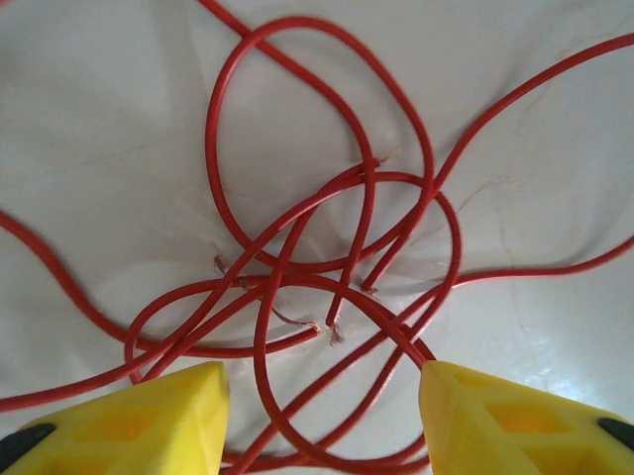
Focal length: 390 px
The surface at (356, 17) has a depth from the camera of 11.5 cm.
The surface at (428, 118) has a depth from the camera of 12.6 cm.
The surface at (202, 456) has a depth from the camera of 7.6 cm.
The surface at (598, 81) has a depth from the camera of 13.7 cm.
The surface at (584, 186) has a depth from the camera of 14.4 cm.
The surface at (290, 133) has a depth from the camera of 11.7 cm.
